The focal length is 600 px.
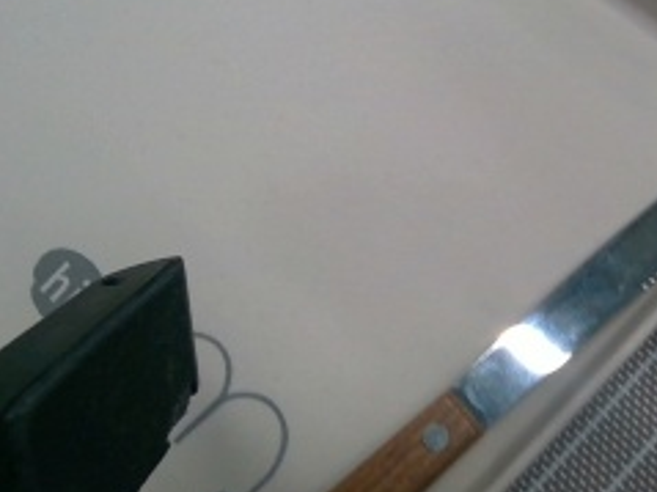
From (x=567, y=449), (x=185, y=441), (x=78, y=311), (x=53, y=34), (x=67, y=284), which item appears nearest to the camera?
(x=78, y=311)

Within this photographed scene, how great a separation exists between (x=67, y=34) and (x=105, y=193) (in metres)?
0.061

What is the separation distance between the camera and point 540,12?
0.576ft

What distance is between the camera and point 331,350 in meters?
0.155

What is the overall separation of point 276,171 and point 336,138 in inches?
0.78

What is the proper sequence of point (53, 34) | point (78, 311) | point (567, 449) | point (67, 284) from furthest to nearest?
point (53, 34) → point (67, 284) → point (567, 449) → point (78, 311)

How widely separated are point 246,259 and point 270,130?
4.0 centimetres

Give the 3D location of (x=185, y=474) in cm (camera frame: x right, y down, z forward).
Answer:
(-3.4, 5.6, 15.3)

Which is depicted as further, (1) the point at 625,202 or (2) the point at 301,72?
(2) the point at 301,72

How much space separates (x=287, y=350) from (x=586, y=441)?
78mm

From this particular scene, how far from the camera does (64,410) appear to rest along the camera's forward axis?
68 mm

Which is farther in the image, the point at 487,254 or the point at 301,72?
the point at 301,72

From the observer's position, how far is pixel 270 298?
0.164 metres

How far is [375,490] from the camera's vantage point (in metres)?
0.132

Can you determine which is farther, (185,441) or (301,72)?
(301,72)

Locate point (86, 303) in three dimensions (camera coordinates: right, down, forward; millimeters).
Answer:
(-30, 7, 83)

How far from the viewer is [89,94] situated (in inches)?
7.76

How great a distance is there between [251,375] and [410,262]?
5.0cm

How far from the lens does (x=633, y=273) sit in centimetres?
14.1

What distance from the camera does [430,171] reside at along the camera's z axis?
166mm

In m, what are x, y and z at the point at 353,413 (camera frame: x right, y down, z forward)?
(0.007, 0.042, 0.149)

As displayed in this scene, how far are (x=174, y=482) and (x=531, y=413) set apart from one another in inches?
3.48

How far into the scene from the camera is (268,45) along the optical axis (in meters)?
0.190
